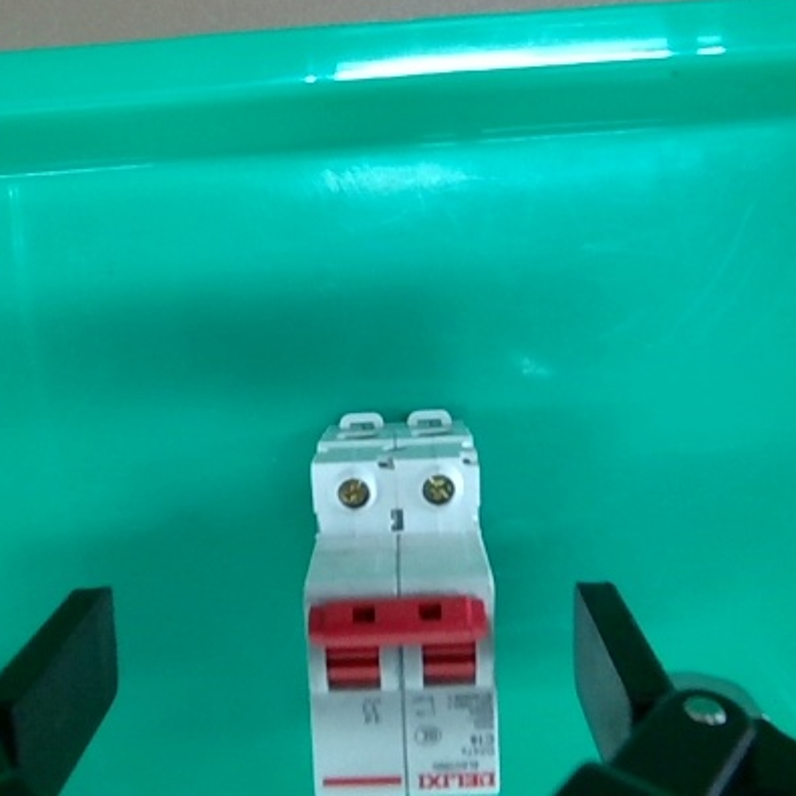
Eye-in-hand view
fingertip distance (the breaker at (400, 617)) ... 24 millimeters
